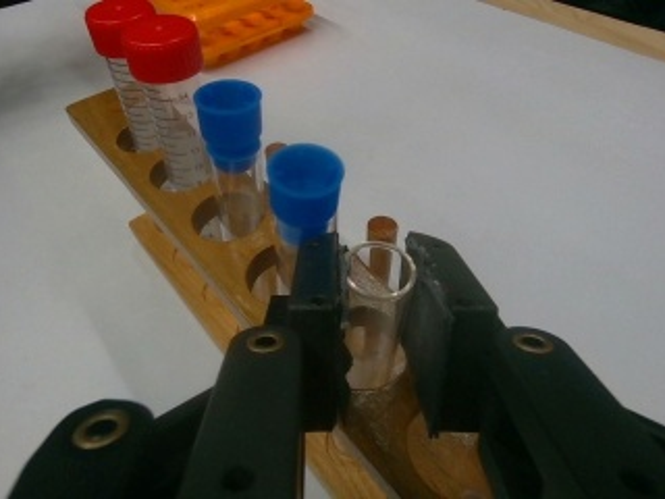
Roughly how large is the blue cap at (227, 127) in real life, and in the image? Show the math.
Physical size ≈ 2.2 cm
Edges: (227, 80), (227, 171)
Size in the image = 171 − 80 = 91 px
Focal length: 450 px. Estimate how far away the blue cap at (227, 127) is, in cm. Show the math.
Depth = focal length × physical size / size in the image = 450 × 2.2 / 91 = 10.9 cm
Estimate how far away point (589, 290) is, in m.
0.216
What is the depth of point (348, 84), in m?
0.349
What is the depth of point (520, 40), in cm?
38.0
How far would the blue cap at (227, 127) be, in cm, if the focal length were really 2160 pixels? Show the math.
Depth = focal length × physical size / size in the image = 2160 × 2.2 / 91 = 52.2 cm
